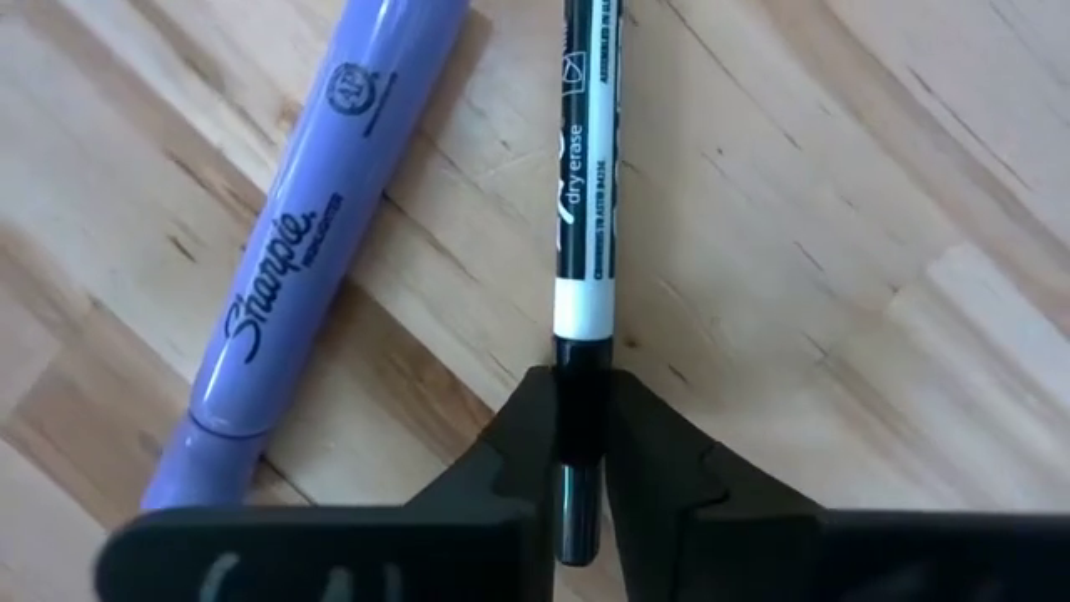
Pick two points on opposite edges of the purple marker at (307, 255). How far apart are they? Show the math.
Real size ≈ 1.6 cm
Edges: (253, 231), (343, 271)
Size in the image = √((343 - 253)² + (271 - 231)²) = 98 px
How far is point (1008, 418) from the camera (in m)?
0.10
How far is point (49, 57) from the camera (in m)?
0.10
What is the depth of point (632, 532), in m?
0.08
